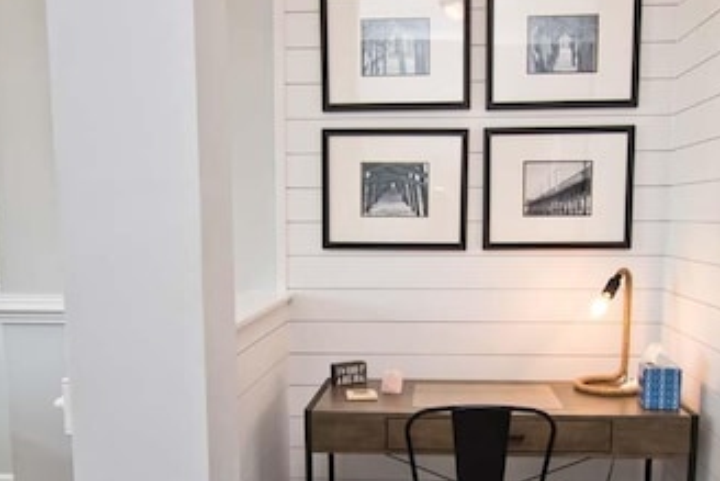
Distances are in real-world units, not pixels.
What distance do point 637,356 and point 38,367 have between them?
2528mm

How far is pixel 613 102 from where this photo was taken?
8.53 ft

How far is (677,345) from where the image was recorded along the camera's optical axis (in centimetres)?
245

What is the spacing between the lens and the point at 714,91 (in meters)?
2.20

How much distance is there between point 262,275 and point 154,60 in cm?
156

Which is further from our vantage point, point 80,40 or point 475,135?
point 475,135

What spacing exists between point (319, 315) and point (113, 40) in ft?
5.26

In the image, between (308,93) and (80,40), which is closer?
(80,40)

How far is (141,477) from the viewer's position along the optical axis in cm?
133

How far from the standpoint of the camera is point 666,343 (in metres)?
2.57

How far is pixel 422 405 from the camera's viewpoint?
7.74ft

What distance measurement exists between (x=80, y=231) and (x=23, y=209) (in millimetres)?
1910

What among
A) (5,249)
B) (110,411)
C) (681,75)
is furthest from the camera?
(5,249)

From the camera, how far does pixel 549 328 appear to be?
8.71 feet

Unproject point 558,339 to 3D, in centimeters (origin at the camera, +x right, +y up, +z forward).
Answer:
(78, -39, 265)

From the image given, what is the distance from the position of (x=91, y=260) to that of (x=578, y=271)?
6.18 ft

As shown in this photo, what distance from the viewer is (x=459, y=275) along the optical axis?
269 cm

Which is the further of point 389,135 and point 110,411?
point 389,135

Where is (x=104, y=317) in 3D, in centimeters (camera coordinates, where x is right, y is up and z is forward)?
(-48, -15, 133)

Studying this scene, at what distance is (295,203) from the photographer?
2.76 m

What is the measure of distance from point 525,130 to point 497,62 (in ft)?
0.90

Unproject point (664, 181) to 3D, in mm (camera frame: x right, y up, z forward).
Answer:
(1154, 219, 2600)

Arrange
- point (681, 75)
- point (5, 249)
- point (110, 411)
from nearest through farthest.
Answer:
1. point (110, 411)
2. point (681, 75)
3. point (5, 249)
